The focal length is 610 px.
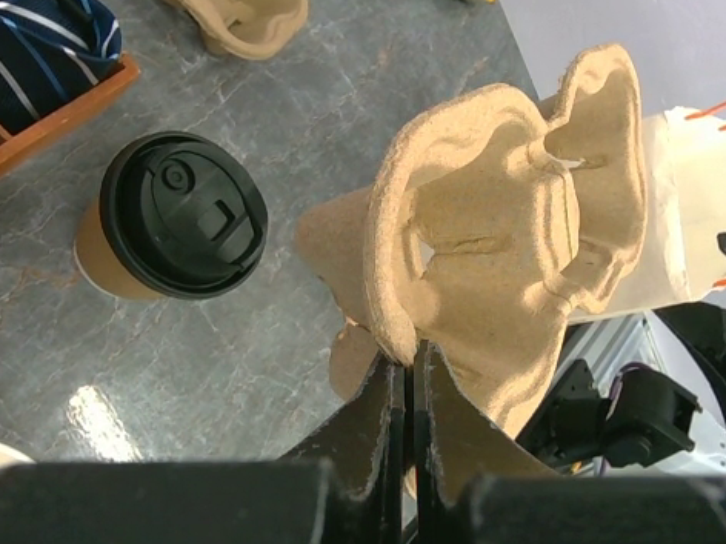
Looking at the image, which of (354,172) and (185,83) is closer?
(185,83)

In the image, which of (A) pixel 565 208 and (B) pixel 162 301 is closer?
(A) pixel 565 208

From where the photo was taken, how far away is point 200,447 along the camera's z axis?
402 mm

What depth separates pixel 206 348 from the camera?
16.42 inches

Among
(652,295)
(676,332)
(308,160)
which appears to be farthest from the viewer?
(308,160)

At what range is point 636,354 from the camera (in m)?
0.830

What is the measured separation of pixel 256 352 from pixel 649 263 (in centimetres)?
27.2

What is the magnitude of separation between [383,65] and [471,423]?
54.7 centimetres

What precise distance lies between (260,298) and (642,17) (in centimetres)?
58.3

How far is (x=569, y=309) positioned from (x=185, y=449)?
284 mm

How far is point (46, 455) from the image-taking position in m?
0.345

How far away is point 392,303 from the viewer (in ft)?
0.419

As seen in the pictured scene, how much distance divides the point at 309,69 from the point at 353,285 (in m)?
0.415

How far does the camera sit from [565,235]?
20.5 cm

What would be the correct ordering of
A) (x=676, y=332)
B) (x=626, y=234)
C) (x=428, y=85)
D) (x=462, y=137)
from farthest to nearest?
(x=428, y=85), (x=676, y=332), (x=626, y=234), (x=462, y=137)

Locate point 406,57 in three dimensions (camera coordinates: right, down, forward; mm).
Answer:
(45, -219, 616)

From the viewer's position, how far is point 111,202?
11.64 inches

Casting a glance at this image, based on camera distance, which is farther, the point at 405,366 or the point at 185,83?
the point at 185,83

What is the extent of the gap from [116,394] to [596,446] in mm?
454

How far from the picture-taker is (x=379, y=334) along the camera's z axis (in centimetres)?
12.7

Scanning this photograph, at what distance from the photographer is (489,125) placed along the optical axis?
0.531ft

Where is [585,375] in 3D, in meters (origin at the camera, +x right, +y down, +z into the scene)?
(0.271, 0.127, 0.712)

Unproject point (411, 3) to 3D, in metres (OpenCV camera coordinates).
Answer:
(0.052, -0.285, 0.639)
